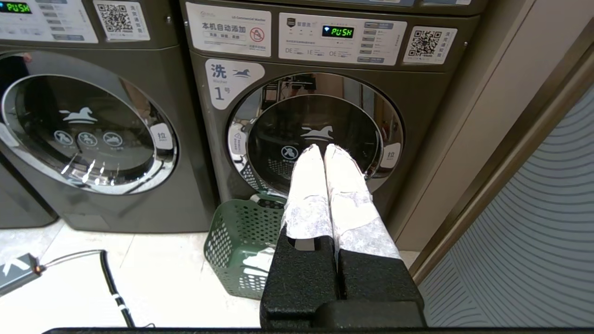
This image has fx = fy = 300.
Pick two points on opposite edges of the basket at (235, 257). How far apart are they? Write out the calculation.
Real span ≈ 36.3 cm
Endpoints: (226, 292), (252, 200)
Span in pixels = √((252 − 226)² + (292 − 200)²) = 96 px
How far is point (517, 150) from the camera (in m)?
0.430
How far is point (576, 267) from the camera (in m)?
0.377
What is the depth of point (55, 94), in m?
0.823
